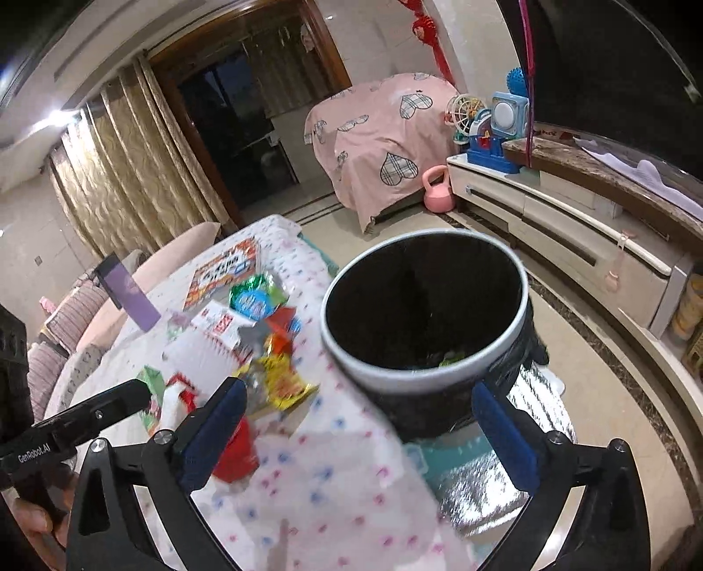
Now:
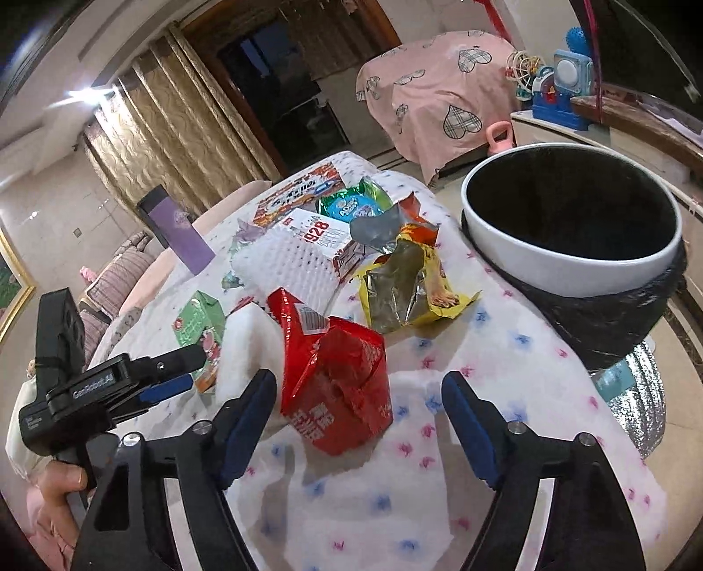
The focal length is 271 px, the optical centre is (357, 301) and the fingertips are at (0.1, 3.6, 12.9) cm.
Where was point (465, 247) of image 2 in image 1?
[320, 344]
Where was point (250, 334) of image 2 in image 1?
[177, 407]
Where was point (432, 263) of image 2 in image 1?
[277, 371]
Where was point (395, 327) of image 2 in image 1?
[262, 407]
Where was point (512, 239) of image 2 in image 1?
[337, 352]
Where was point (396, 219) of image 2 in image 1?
[266, 330]
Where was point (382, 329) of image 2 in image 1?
[253, 407]
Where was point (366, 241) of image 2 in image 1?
[252, 340]
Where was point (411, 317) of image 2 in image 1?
[270, 402]
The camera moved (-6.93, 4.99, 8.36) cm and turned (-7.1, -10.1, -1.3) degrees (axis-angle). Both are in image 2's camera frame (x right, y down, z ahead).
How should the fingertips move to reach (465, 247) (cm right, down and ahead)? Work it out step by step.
Match in image 1: (320, 344)
Lens distortion: too large to triangulate
Estimated depth ≈ 18.8 cm
Right of the camera ≈ 8.1 cm
Down from the camera ≈ -4.0 cm
From the fingertips = (right, down, depth) − fingertips = (8.1, -4.0, 18.8) − (0.1, 3.6, 12.9) = (8.0, -7.6, 5.9) cm
Is that point where the fingertips would close? no
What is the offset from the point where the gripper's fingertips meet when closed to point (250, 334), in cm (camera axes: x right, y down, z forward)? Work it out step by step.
Match in image 1: (177, 407)
Lens distortion: too large to triangulate
Estimated depth ≈ 16.3 cm
Right of the camera ≈ -6.8 cm
Down from the camera ≈ 2.1 cm
From the fingertips = (right, down, depth) − fingertips = (-6.8, 2.1, 16.3) − (0.1, 3.6, 12.9) = (-6.9, -1.5, 3.4) cm
Is that point where the fingertips would close? no
